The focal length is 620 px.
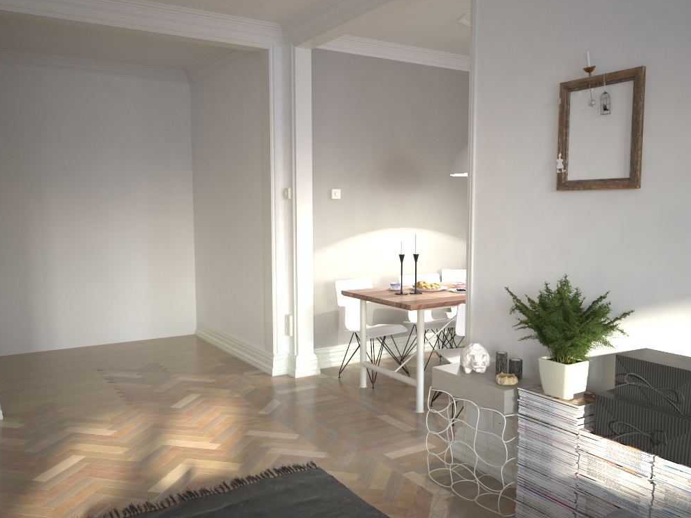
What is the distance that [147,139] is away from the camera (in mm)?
6381

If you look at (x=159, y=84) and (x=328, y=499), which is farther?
(x=159, y=84)

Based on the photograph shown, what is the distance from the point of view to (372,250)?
555cm

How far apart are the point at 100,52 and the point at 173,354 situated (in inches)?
112

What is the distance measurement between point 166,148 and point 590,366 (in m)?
5.13

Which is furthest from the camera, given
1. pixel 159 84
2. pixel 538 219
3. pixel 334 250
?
pixel 159 84

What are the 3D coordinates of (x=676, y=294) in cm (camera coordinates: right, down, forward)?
(125, 13, 234)

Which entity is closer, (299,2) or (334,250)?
(299,2)

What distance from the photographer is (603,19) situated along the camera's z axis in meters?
2.56

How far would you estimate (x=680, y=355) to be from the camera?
2.32 meters

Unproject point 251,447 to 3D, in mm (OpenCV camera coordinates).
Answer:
(-539, 1084, 3549)

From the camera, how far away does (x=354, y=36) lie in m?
5.19

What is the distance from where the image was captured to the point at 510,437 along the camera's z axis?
309 centimetres

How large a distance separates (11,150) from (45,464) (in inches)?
139

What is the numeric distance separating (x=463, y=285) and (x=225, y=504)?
2554mm

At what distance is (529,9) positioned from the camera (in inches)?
113

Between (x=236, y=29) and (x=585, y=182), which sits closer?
(x=585, y=182)

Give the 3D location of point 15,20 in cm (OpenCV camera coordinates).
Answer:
(-250, -181, 475)

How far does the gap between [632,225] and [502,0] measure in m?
1.30

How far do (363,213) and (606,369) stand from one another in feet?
10.3

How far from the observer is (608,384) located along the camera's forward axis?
102 inches

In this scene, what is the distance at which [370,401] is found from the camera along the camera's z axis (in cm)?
439

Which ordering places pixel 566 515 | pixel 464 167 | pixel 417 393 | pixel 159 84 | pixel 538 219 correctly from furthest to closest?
pixel 159 84
pixel 464 167
pixel 417 393
pixel 538 219
pixel 566 515
